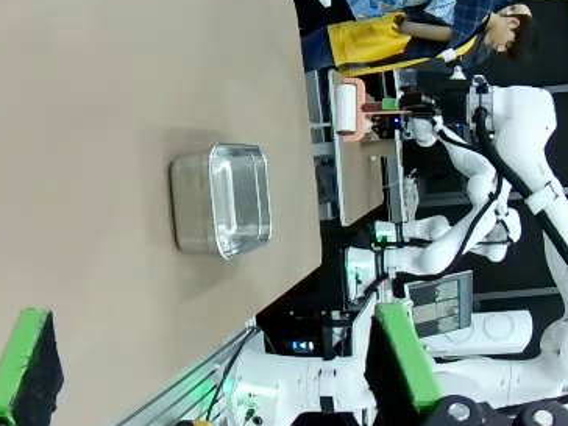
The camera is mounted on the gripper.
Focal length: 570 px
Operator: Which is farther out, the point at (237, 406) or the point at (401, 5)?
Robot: the point at (401, 5)
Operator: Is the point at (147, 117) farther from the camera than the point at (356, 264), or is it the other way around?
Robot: the point at (356, 264)
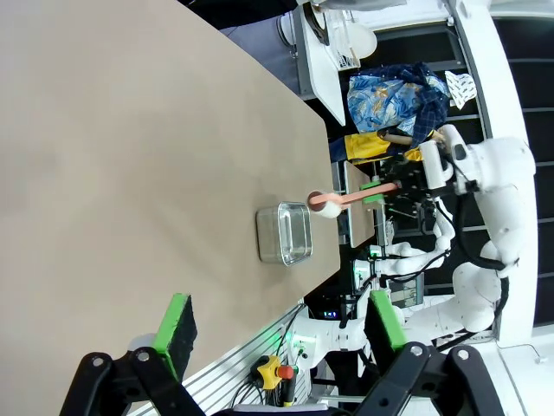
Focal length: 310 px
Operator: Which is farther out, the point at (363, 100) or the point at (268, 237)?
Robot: the point at (363, 100)
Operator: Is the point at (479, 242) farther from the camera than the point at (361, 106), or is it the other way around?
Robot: the point at (479, 242)
